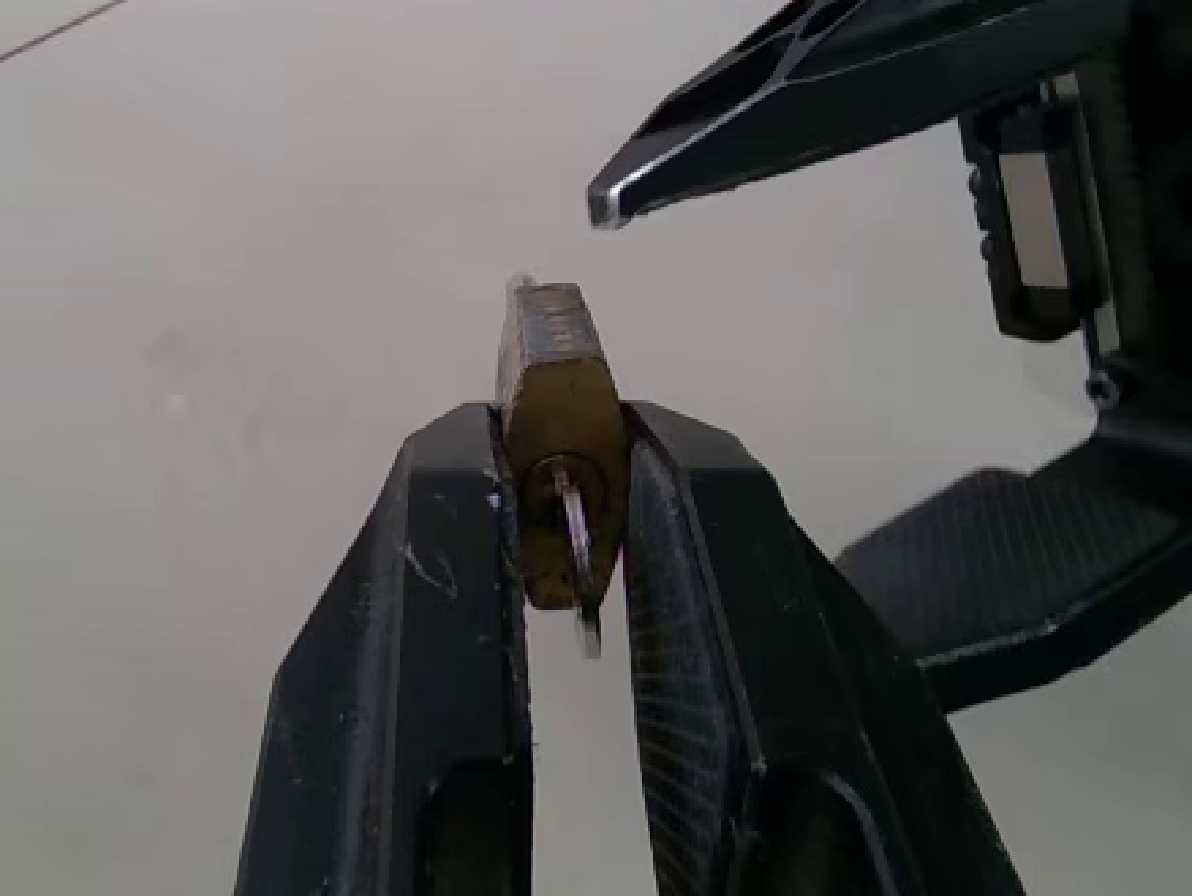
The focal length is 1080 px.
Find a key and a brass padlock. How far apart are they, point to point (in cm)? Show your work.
Key: pixel (578, 535), depth ≈ 9.3 cm
Brass padlock: pixel (556, 415), depth ≈ 9.3 cm
Gap in the image plane ≈ 1.1 cm
Depth gap = 9.3 - 9.3 = 0.0 cm
Distance = sqrt(gap in the image plane^2 + depth gap^2) = sqrt(1.1^2 + 0.0^2) = 1.1 cm
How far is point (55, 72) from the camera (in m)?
0.290
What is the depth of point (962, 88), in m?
0.110
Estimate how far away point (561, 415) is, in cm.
9.3
